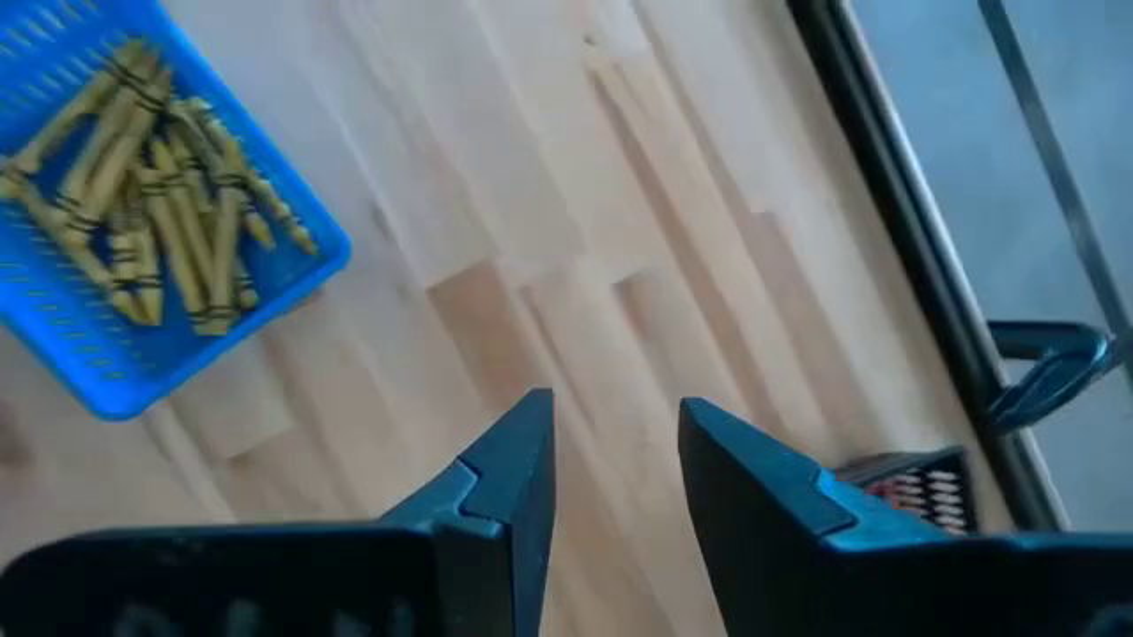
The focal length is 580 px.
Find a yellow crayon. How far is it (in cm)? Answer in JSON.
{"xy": [151, 188], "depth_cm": 25.8}
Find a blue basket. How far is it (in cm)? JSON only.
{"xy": [124, 363], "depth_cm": 24.7}
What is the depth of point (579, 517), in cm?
32.2
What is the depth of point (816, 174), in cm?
36.0
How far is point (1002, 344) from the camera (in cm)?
41.3
